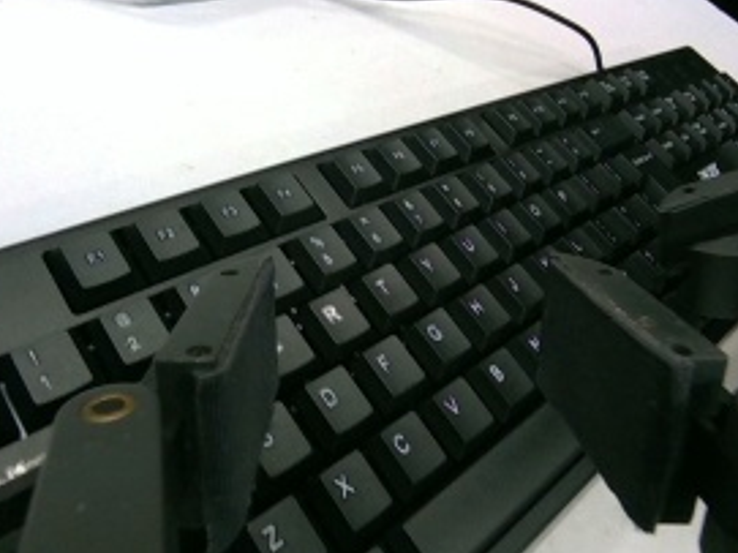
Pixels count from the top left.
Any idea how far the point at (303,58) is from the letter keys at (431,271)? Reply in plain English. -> approx 12.8 centimetres
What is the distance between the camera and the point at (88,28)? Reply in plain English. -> 21.4 centimetres, roughly.
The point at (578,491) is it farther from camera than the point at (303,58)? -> no
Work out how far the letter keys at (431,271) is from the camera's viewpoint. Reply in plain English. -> Roughly 17.4 centimetres.
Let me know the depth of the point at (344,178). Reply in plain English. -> That's 18.3 centimetres.
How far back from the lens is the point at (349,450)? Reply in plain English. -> 14.2 centimetres, roughly.
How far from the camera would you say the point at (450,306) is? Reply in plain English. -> The camera is 17.2 centimetres from the point at (450,306).
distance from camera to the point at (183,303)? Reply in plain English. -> Somewhere near 14.1 centimetres.
